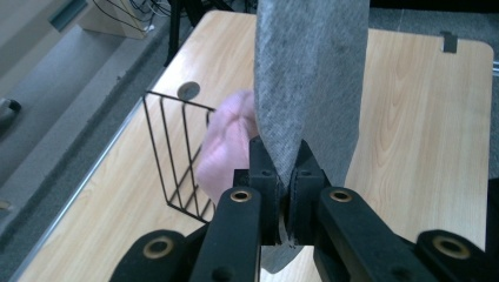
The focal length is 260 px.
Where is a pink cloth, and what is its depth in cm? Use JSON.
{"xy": [227, 146], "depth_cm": 23.5}
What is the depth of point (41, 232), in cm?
108.6
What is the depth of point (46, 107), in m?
1.442
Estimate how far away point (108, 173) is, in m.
0.464
